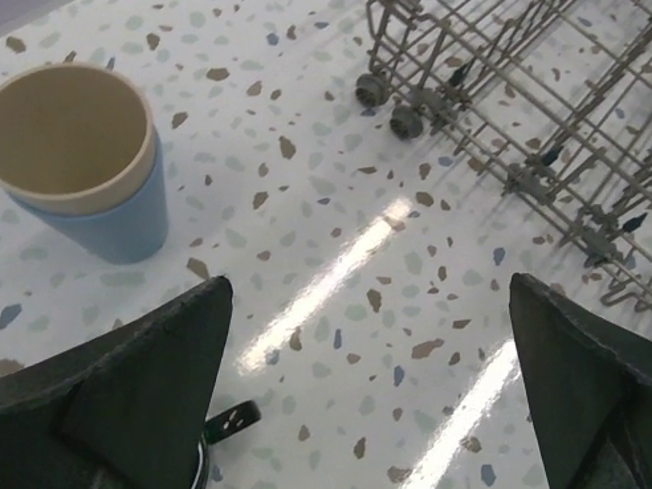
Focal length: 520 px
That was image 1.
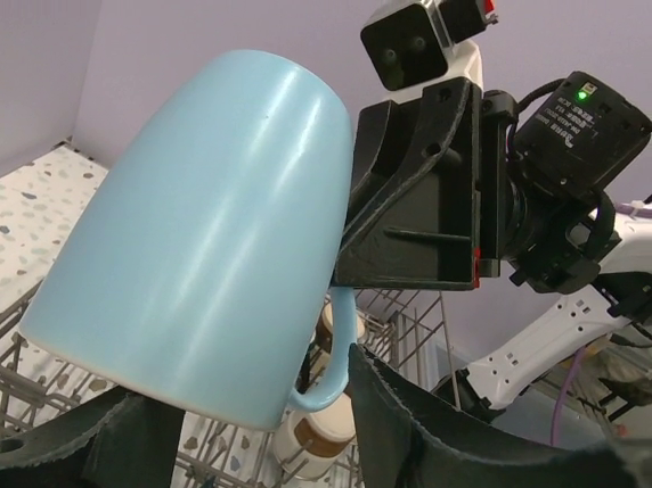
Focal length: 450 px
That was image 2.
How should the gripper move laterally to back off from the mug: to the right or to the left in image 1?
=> Right
